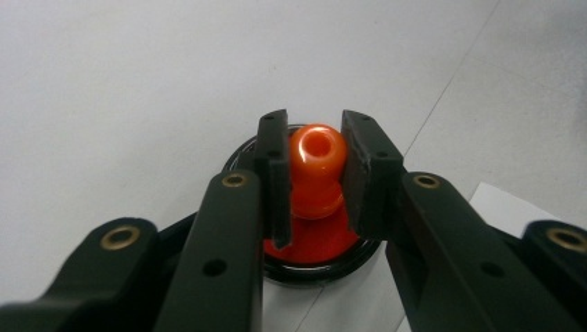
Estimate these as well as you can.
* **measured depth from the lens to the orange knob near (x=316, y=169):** 9.4 centimetres.
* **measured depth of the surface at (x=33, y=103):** 15.4 centimetres.
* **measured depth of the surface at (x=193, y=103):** 15.7 centimetres.
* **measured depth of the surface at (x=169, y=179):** 13.4 centimetres.
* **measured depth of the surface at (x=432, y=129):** 15.2 centimetres.
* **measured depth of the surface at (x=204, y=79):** 16.6 centimetres.
